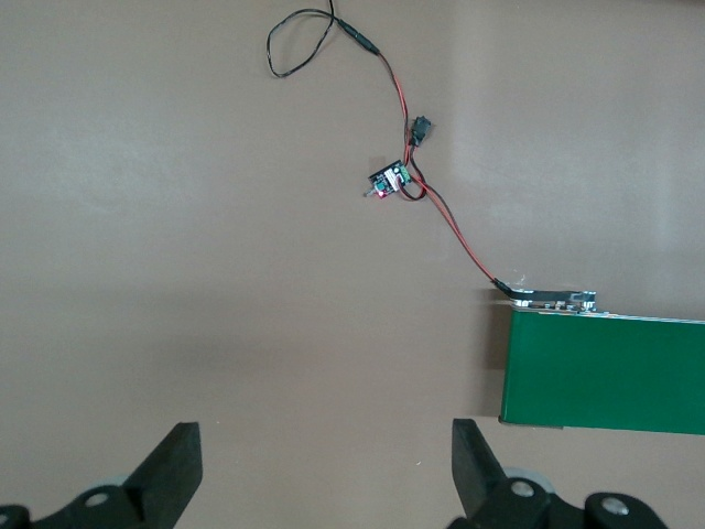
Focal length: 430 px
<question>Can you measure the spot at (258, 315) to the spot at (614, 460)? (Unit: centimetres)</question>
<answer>57.2cm</answer>
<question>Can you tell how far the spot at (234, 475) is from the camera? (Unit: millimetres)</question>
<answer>639mm</answer>
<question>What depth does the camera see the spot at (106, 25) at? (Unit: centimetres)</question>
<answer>57.6cm</answer>
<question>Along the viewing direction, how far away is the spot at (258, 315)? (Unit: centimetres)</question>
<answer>61.5cm</answer>
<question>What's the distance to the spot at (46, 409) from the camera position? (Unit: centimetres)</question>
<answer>62.9cm</answer>
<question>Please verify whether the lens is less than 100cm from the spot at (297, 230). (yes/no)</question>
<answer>yes</answer>
